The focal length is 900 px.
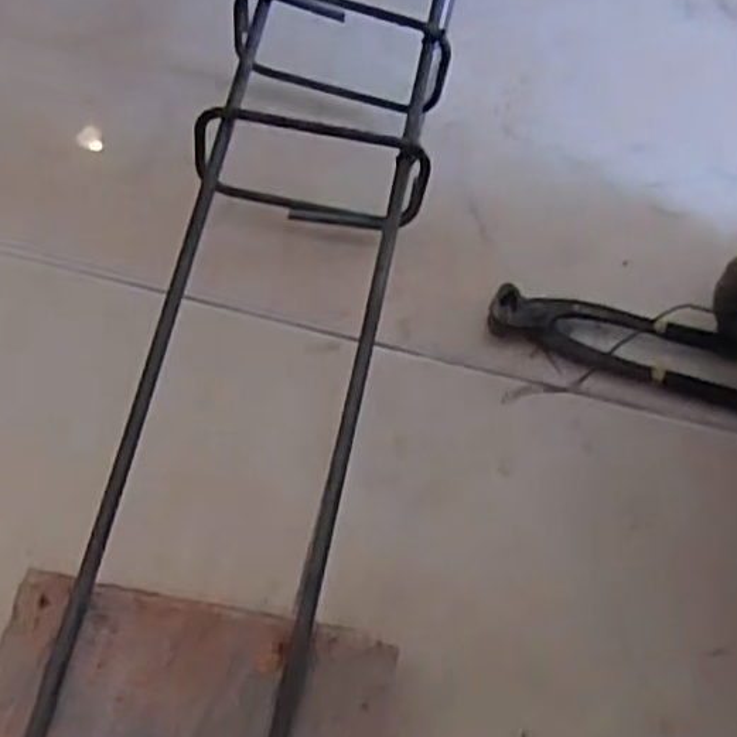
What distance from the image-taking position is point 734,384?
58.5cm

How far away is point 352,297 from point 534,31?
0.283 m

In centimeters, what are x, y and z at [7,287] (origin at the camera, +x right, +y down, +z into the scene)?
(-22.7, -5.2, 56.5)

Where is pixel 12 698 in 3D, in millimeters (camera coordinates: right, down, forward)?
(-157, 144, 409)

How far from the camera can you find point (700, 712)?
1.714ft

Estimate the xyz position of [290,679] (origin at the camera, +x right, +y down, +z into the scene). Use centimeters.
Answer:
(-3.5, 14.0, 42.0)

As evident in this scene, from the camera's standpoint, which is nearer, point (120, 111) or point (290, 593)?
point (290, 593)

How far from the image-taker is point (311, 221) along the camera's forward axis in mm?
578

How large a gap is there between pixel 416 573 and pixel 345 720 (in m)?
0.138

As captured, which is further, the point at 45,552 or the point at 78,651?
the point at 45,552

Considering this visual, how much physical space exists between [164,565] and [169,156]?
0.906 ft

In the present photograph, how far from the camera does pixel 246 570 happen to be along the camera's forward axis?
534 mm

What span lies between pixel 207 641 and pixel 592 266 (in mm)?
355

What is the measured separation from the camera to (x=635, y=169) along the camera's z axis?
0.653 m

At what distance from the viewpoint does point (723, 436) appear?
57.4 centimetres

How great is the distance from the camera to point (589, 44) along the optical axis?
0.695m

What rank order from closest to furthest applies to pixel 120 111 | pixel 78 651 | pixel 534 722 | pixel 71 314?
pixel 78 651 < pixel 534 722 < pixel 71 314 < pixel 120 111

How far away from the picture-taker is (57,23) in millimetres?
635

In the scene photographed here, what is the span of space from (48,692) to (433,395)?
0.271m

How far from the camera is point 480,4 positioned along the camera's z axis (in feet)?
2.213

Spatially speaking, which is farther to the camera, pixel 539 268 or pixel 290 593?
pixel 539 268

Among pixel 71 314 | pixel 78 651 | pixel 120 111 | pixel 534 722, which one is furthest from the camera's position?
pixel 120 111

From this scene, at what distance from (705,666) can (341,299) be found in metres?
0.304
